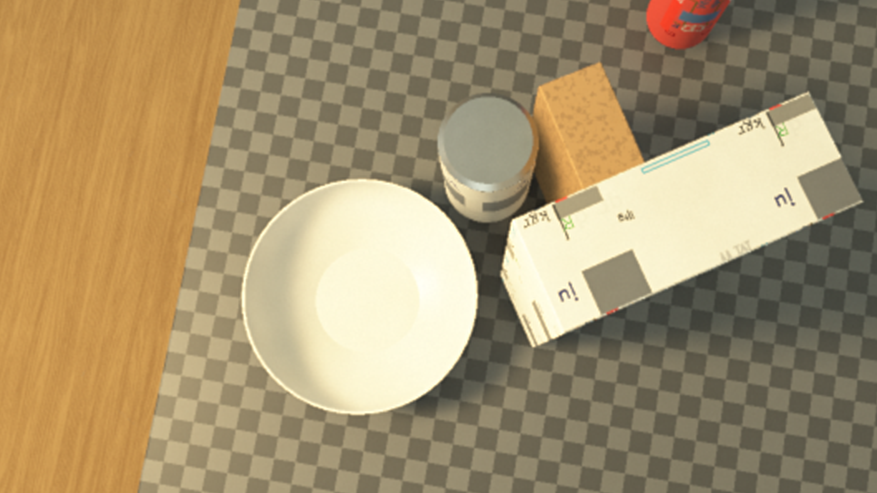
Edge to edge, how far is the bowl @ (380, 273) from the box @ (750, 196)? Roughly 0.8 inches
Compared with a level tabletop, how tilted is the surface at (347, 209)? Roughly 39 deg
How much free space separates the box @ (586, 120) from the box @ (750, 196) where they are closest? Roughly 0.2 inches
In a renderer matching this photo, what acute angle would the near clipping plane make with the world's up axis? Roughly 81 deg
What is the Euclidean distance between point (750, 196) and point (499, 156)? Roughly 7.0 inches
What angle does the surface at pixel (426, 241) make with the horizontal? Roughly 33 deg
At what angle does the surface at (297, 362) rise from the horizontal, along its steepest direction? Roughly 39 deg
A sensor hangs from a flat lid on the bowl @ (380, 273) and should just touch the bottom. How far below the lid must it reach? Roughly 1.8 inches
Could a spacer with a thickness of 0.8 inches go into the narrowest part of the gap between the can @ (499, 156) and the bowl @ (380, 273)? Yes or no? No
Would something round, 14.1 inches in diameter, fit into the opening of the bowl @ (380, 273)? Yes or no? No
